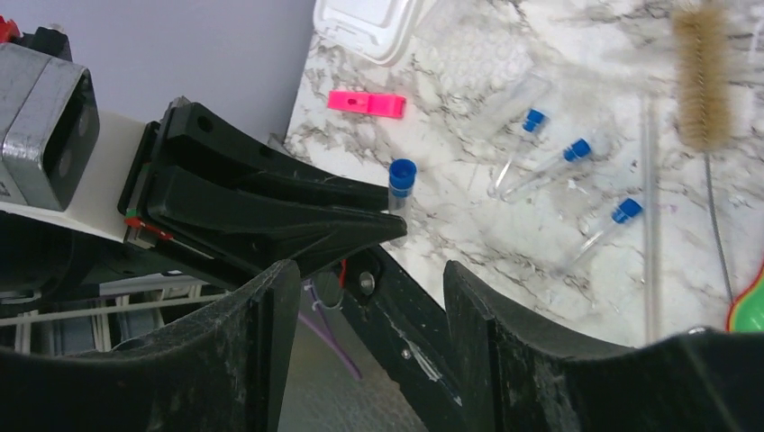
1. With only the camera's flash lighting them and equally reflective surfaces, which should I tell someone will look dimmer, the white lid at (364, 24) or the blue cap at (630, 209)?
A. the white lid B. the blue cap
A
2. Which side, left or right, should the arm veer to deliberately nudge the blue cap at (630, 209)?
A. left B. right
B
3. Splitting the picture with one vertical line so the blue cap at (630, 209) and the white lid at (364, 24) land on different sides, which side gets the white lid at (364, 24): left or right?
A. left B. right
A
